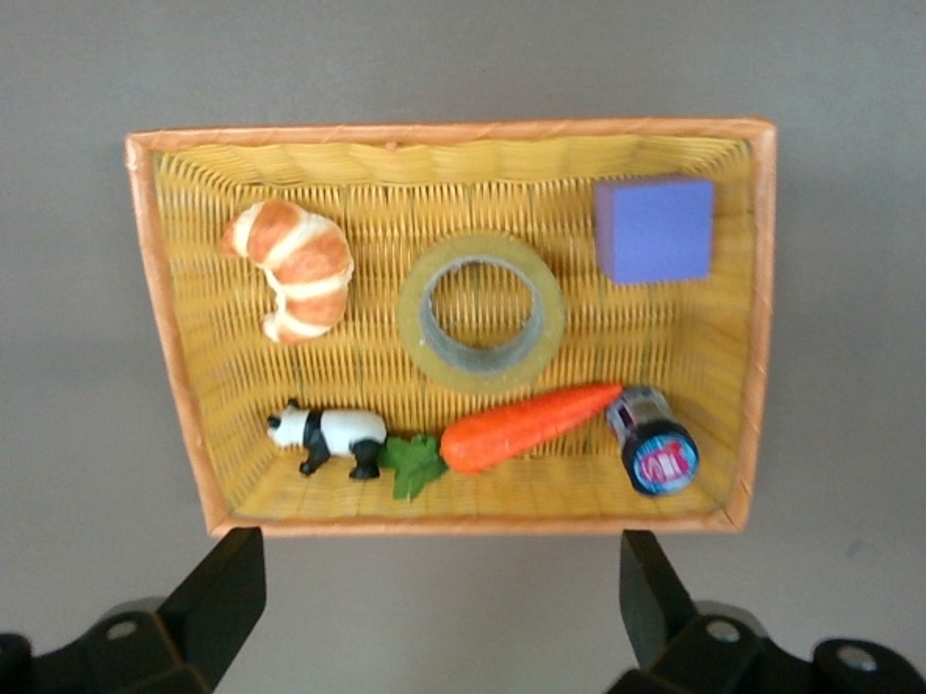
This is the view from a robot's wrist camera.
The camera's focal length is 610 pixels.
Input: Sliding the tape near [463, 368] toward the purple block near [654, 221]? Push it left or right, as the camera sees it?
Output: right
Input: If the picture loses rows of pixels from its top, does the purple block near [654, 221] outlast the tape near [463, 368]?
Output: no
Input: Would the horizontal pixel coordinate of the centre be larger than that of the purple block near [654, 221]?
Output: no
